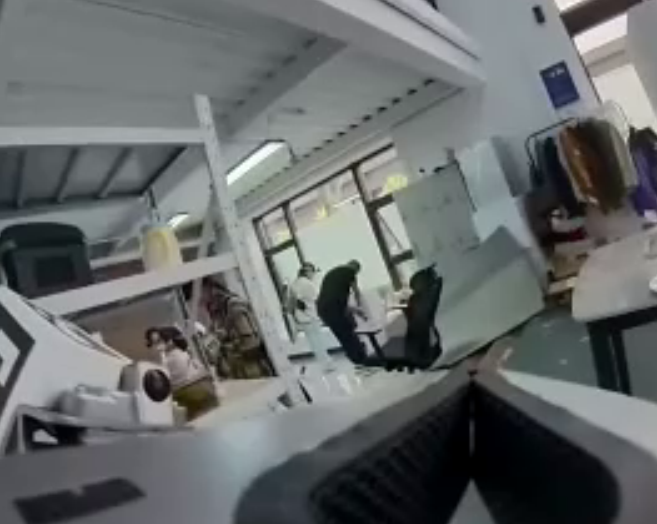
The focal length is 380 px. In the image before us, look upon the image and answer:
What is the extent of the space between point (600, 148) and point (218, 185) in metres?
3.117

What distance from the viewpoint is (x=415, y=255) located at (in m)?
4.111

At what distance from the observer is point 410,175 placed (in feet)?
14.170

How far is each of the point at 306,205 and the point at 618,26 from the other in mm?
4996

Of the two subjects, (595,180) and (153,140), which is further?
(595,180)

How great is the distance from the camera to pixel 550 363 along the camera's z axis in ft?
6.569

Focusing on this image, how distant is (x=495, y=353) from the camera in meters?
2.813

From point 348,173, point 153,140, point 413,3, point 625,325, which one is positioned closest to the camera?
point 625,325

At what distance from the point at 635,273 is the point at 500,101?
3387 millimetres

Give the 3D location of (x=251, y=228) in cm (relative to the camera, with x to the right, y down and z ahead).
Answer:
(-131.5, -54.8, 669.2)

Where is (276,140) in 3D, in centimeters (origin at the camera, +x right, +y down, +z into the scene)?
(-52.4, -110.0, 352.8)

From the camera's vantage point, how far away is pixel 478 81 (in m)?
3.434

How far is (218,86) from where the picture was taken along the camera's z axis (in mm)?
2886

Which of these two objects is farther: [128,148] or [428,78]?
[428,78]

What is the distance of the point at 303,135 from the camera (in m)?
4.530

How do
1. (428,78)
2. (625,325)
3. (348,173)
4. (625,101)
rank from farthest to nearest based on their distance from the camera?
(348,173), (428,78), (625,101), (625,325)

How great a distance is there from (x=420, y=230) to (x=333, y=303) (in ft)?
4.145

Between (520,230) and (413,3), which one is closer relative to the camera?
(413,3)

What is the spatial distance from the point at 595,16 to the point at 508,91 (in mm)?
1323

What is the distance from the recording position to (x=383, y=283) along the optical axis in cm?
537.1

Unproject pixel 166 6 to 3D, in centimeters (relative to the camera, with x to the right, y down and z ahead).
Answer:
(-101.2, -134.0, 188.8)

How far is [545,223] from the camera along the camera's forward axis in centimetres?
309.9

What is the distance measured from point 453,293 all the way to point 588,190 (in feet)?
5.559
